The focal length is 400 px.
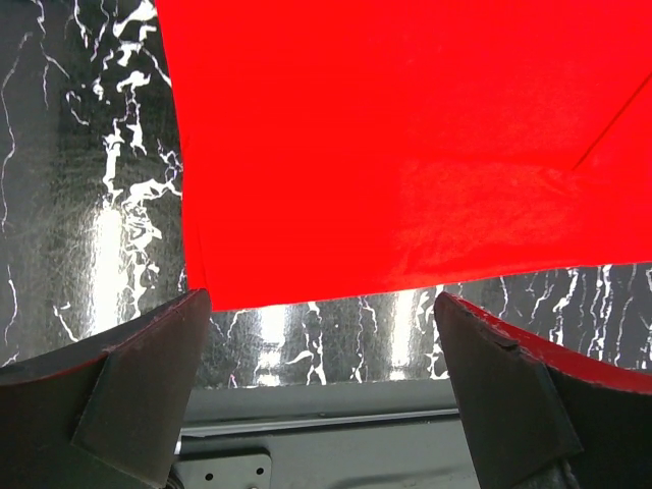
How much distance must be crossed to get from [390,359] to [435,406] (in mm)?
78

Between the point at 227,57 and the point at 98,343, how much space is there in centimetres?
26.3

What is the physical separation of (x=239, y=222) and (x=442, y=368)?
239 mm

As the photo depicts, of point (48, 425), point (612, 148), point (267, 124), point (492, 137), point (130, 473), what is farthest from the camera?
point (612, 148)

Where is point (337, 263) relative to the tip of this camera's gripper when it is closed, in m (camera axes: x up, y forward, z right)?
(0.007, 0.187, 0.010)

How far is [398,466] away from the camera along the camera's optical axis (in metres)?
0.376

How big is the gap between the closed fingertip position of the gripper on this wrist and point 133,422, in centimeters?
7.6

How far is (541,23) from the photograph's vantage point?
38.3 centimetres

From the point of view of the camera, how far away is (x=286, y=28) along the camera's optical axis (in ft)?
1.004

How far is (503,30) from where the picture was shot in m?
0.369

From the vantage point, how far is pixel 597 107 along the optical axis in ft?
1.359

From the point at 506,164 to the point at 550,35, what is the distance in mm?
138

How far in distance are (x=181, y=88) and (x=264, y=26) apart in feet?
0.259

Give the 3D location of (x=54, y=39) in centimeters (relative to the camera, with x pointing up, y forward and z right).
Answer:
(13.9, 26.1, -18.1)

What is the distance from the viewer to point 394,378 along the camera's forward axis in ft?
1.206

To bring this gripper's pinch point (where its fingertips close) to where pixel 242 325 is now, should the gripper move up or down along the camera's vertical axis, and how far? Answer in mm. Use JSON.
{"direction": "down", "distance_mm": 43}

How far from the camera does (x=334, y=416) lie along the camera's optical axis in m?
0.357

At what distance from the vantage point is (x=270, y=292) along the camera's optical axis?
1.052 feet

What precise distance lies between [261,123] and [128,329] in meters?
0.238

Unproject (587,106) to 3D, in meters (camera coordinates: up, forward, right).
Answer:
(0.148, 0.409, 0.271)

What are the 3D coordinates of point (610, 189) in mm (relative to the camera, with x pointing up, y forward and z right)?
(64, 429, 309)

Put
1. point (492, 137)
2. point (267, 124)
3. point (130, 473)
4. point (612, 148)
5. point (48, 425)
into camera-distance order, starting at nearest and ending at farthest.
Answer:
point (48, 425)
point (130, 473)
point (267, 124)
point (492, 137)
point (612, 148)

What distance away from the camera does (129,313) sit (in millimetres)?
290

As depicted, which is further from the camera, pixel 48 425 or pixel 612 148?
pixel 612 148

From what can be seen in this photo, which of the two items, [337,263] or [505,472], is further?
[337,263]

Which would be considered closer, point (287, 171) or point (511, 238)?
point (287, 171)

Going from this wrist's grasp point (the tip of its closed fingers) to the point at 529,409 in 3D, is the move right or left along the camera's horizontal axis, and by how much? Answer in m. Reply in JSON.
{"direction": "right", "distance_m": 0.044}
